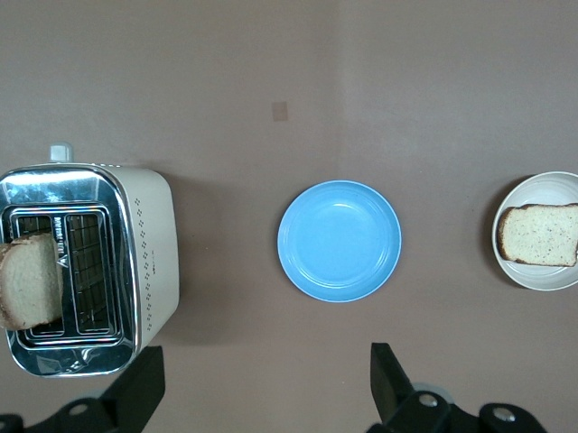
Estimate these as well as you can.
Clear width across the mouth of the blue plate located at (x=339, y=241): 18.4cm
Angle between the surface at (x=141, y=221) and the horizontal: 88°
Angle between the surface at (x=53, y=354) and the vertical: 82°
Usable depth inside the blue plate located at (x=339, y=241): 1.3cm
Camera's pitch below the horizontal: 84°
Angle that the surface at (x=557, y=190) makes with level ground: 8°
